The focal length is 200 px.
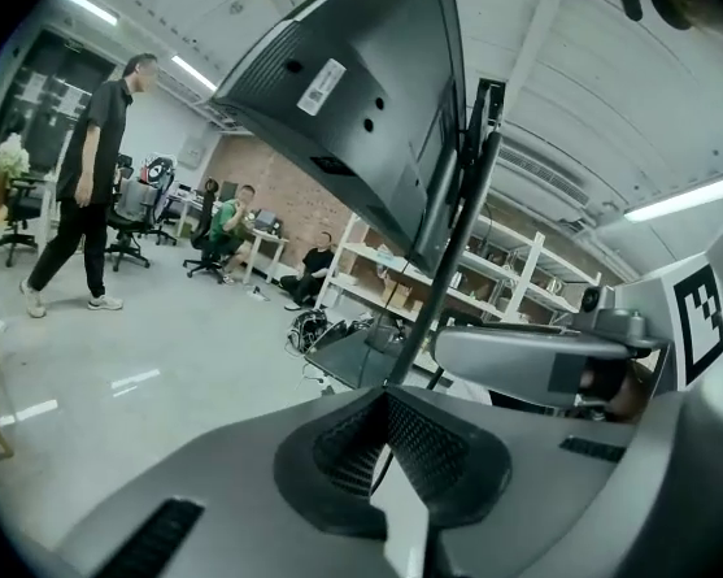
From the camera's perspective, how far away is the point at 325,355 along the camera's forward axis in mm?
613

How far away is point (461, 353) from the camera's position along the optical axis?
8.8cm

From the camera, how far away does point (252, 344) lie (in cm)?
143.2

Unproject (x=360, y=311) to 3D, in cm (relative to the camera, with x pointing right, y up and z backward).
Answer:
(-2.1, -31.4, -277.9)

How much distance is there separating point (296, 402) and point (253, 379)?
0.303 meters

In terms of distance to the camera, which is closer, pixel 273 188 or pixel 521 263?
pixel 521 263

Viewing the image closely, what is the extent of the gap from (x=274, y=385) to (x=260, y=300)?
141.7cm

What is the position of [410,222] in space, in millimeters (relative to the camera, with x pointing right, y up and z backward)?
(83, 115, -322)

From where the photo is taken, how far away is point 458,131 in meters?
0.480

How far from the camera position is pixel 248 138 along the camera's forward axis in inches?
133.18

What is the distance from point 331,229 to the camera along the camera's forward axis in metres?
2.898

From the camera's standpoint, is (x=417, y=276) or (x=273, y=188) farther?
(x=273, y=188)

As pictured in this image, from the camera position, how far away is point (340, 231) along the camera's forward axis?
286.1 cm

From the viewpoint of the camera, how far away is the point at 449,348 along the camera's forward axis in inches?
3.63

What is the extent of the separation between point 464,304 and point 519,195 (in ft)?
5.402

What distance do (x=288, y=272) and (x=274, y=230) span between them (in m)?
0.708

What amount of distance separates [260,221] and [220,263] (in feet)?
2.880

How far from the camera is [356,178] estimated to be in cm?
17.9

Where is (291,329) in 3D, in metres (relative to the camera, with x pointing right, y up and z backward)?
(-0.603, -0.342, -1.633)

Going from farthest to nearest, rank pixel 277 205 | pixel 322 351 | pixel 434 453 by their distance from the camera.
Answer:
pixel 277 205
pixel 322 351
pixel 434 453

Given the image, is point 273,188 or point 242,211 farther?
point 273,188

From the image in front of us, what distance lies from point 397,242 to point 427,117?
0.259 m

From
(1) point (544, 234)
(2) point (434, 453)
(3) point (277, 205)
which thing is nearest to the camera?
(2) point (434, 453)
